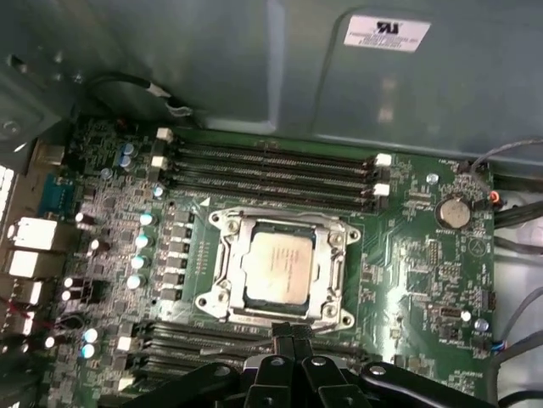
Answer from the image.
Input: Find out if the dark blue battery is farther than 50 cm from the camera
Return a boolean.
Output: The camera can't see the dark blue battery from here.
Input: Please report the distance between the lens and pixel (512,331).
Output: Approximately 22.7 cm.
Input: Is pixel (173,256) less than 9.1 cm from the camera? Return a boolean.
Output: False
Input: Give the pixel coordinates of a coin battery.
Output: (453,212)
